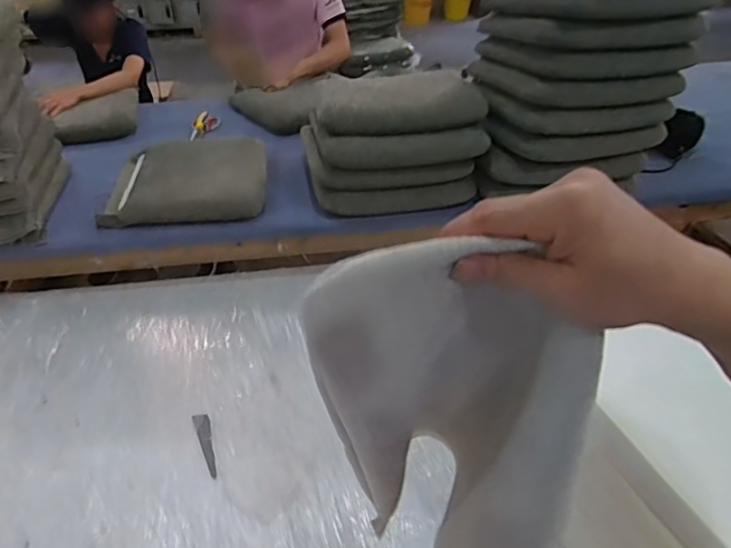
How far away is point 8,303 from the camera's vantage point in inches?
50.83

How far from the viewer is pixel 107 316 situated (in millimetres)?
1329

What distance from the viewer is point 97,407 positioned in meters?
1.081

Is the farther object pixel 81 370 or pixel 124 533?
pixel 81 370

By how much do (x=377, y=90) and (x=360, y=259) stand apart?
131.4cm

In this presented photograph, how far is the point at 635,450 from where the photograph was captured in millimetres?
698

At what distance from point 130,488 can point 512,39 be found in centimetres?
143.1

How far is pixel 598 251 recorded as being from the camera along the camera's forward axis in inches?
12.37

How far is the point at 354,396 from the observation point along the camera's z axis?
1.331 feet

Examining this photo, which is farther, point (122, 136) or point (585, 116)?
point (122, 136)

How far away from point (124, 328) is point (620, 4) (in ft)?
4.570

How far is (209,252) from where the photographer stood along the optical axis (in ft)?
4.883

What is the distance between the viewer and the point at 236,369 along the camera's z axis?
1.184 m

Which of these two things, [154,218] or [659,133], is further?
[659,133]

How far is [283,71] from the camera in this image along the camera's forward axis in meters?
2.371

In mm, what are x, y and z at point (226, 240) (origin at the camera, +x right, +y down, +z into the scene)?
(-399, -93, 1483)

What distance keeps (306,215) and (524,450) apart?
1143 mm

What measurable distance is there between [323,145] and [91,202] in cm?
69.5

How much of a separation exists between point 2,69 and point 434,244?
1374 mm

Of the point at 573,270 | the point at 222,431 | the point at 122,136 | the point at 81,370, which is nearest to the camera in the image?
the point at 573,270

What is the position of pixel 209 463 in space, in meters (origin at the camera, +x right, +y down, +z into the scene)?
(-0.309, 0.374, 1.000)

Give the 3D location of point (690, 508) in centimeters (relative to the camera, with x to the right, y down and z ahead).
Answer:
(36.8, 27.0, 63.5)

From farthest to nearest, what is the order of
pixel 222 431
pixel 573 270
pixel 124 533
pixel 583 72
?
pixel 583 72
pixel 222 431
pixel 124 533
pixel 573 270
